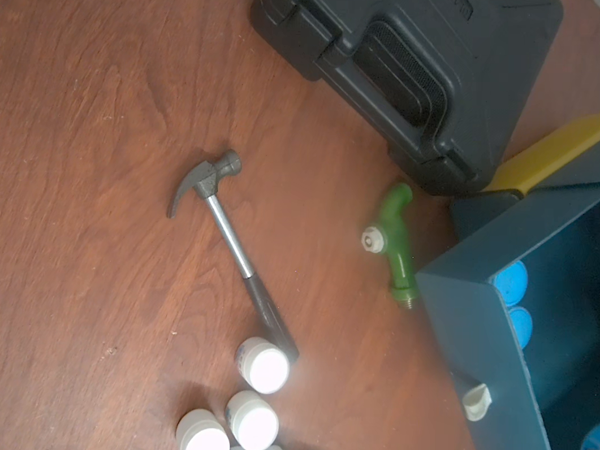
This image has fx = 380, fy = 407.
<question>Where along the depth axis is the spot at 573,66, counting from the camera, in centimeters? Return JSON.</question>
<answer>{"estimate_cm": 50.3}</answer>
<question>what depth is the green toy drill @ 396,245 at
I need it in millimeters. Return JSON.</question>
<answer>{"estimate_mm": 350}</answer>
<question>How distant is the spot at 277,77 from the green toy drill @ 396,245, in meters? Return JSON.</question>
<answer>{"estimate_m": 0.170}</answer>
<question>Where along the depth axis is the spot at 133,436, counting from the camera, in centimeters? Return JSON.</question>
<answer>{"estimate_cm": 26.4}</answer>
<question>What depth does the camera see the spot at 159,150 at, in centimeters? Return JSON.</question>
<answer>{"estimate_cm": 27.7}</answer>
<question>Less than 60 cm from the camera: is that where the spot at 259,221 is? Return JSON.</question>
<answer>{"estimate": true}</answer>
